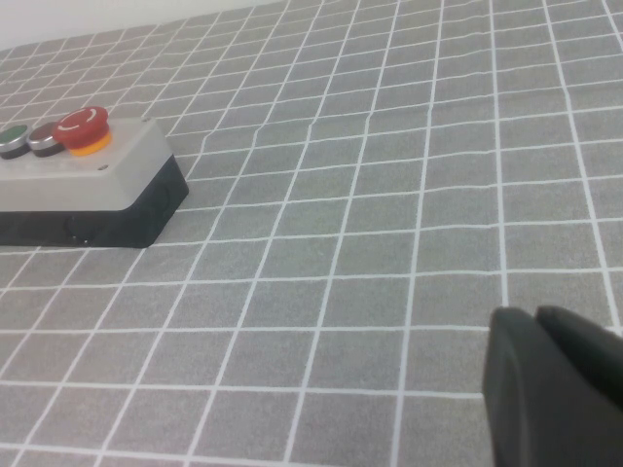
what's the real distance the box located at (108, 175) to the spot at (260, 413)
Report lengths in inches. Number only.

7.3

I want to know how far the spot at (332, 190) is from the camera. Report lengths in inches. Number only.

15.7

